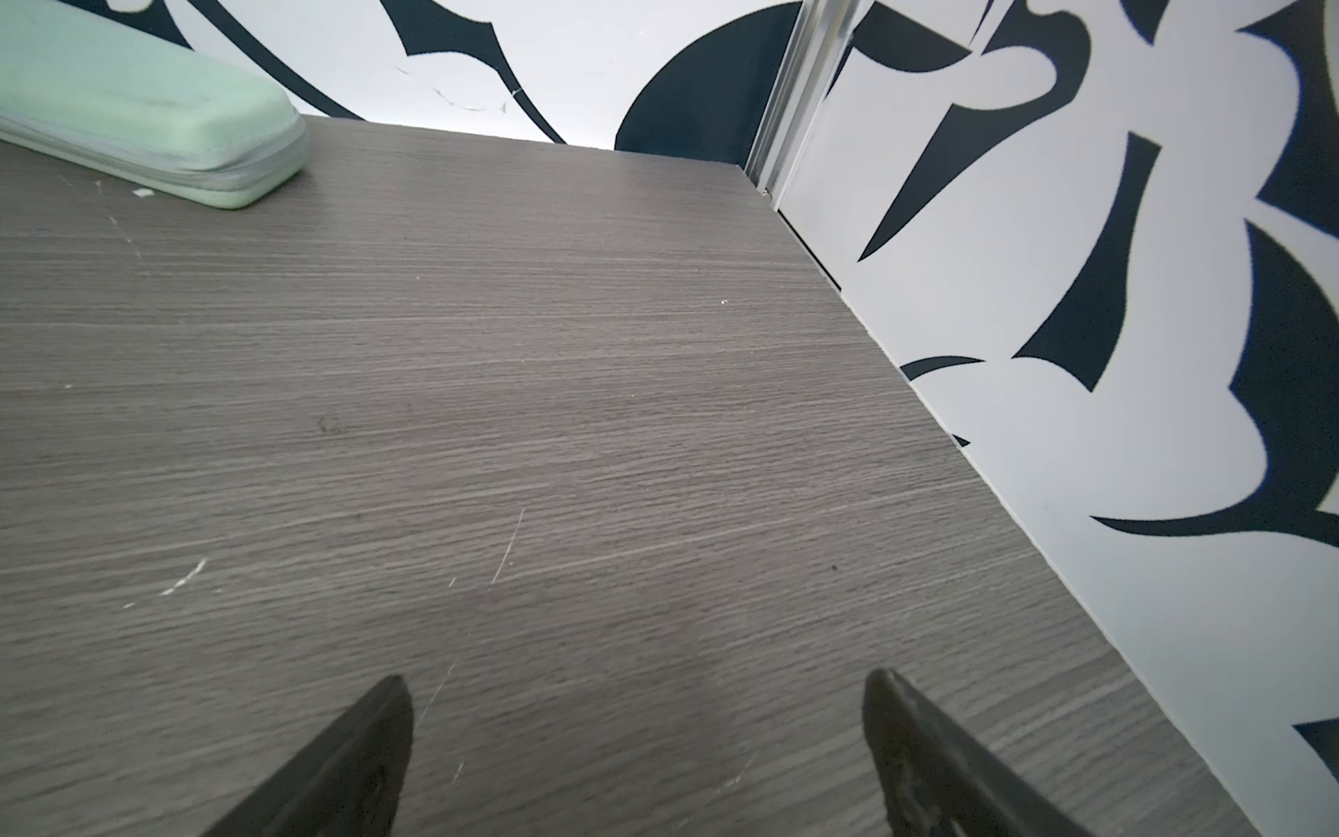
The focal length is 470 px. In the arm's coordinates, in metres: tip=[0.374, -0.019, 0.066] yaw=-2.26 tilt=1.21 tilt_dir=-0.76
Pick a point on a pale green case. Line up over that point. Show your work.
Pale green case: pixel (114, 100)
Spot straight below the gripper: (613, 742)
Error right in the image ≈ -0.242 m
Error up in the image ≈ 0.220 m
Image right, in the arm's axes = (cos(yaw), sin(yaw)) = (cos(-2.26), sin(-2.26)) = (-0.636, -0.772)
Image up, in the arm's axes = (-sin(yaw), cos(yaw)) = (0.772, -0.636)
Move = error right · image right + error up · image up = -0.242 · (-0.636, -0.772) + 0.220 · (0.772, -0.636) = (0.324, 0.047) m
Goal = tip + move = (0.374, -0.019) + (0.324, 0.047) = (0.698, 0.028) m
Distance to move = √(0.324² + 0.047²) = 0.327 m
Lined up to begin with (within 0.02 m)? 0.327 ≥ 0.02, so no
